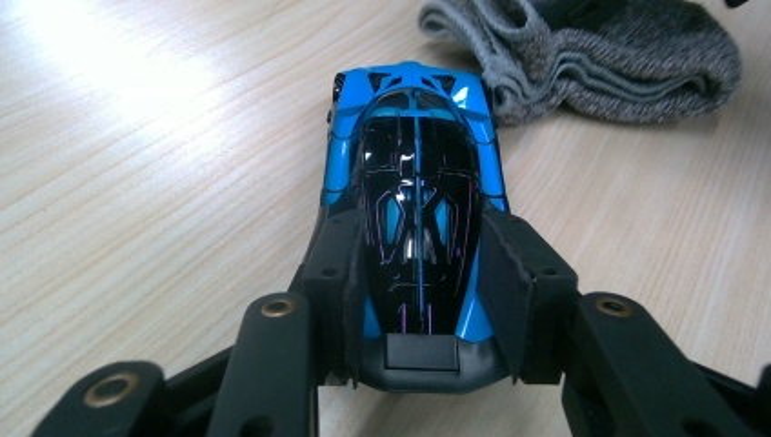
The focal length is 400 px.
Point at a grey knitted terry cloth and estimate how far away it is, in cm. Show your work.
Pixel: (633, 59)
Edges: (480, 62), (739, 62)
Apparent size = 739 - 480 = 259 px
Real size ≈ 11.4 cm
Distance = focal length · real size / apparent size = 400 · 11.4 / 259 = 17.6 cm
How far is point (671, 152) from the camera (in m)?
0.183
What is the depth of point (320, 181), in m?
0.166
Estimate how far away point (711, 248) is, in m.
0.152
